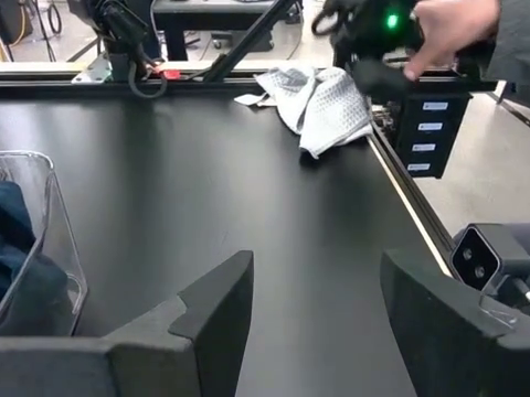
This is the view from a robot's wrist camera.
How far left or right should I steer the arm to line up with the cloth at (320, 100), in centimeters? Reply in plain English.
In the left-right direction, the cloth at (320, 100) is displaced from the claw by 3.6 centimeters to the right.

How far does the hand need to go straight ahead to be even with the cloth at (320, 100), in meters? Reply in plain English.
Projected onto the approach axis, the distance from the fingertips to the cloth at (320, 100) comes to 0.413 meters.

